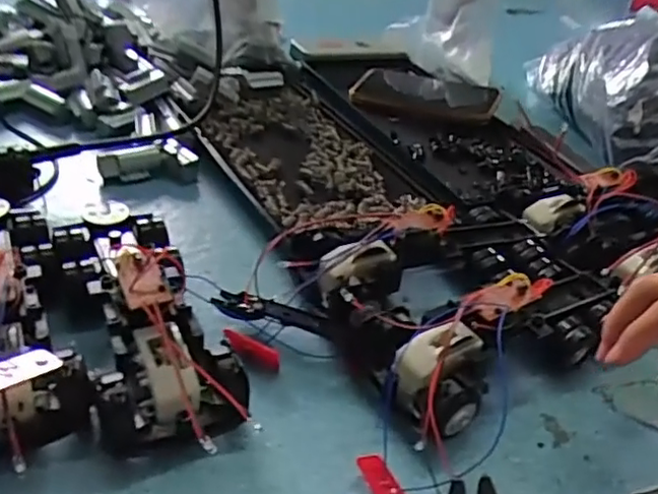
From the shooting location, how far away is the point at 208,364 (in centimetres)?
33.2

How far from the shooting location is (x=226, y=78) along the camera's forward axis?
70.6 centimetres

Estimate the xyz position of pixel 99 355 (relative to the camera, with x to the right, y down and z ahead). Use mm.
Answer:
(-135, 63, 378)

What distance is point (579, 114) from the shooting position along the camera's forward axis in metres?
0.700

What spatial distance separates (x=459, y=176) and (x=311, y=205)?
184 millimetres

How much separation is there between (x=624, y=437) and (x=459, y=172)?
1.085 feet

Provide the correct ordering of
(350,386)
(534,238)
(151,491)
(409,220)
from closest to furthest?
(151,491) < (350,386) < (409,220) < (534,238)

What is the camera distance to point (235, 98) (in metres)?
0.687

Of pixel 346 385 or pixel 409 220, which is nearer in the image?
pixel 346 385

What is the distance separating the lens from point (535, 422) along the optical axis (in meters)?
0.372

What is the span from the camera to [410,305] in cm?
45.5

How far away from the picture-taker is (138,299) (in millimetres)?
336

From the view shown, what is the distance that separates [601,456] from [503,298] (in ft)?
0.332

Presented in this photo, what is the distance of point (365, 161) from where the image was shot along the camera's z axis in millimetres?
601

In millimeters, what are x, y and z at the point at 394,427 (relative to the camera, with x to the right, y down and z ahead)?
(36, 98, 350)

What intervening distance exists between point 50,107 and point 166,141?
150 millimetres

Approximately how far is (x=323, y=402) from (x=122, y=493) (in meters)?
0.116

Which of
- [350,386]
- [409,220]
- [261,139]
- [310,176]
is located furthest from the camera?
[261,139]

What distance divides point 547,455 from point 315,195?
0.284 meters

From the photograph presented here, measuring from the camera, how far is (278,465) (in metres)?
0.327

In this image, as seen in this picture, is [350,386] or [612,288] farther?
[612,288]

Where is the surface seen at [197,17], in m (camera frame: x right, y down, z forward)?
(-0.167, -0.290, 0.816)

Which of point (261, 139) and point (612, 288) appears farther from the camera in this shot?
point (261, 139)
